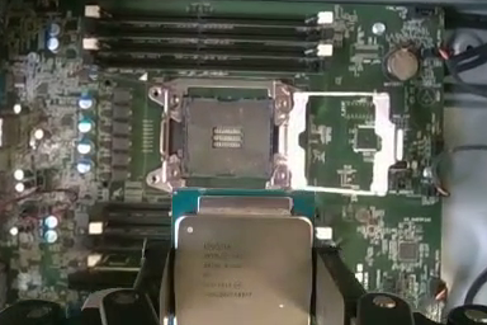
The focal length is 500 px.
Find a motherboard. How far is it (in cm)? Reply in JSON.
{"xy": [136, 99], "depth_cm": 33.2}
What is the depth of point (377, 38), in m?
0.334
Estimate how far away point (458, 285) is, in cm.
34.8
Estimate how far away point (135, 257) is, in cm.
32.3
